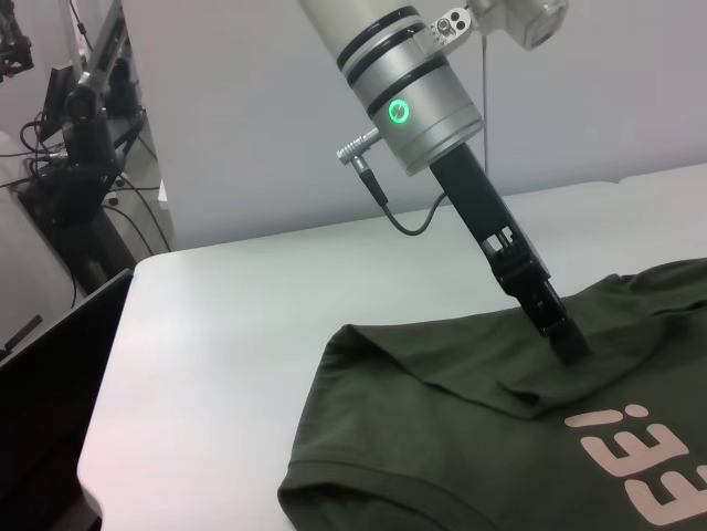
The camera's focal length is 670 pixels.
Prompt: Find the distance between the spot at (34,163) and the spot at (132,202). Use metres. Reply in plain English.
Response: The distance from the spot at (34,163) to the spot at (132,202) is 0.398 metres.

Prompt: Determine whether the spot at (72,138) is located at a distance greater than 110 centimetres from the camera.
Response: Yes.

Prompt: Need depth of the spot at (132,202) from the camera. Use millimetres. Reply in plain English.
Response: In this image, the depth of the spot at (132,202) is roughly 2040 millimetres.

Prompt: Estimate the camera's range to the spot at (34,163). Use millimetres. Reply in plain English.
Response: The distance from the camera to the spot at (34,163) is 1662 millimetres.

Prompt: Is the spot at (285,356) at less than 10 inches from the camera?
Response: No.

